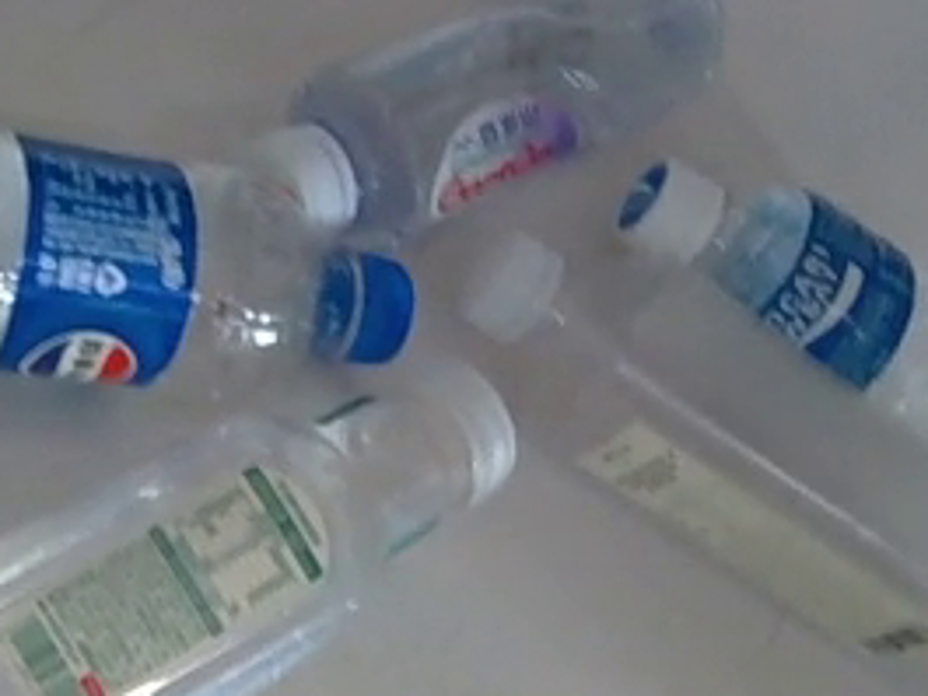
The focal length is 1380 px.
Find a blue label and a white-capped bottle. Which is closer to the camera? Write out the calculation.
Blue label: at (110, 271), depth ~ 31.2 cm
White-capped bottle: at (61, 655), depth ~ 27.1 cm
Comparison: 27.1 < 31.2
Answer: white-capped bottle
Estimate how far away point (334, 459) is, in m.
0.330
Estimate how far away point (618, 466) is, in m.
0.400
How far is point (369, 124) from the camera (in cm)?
37.4
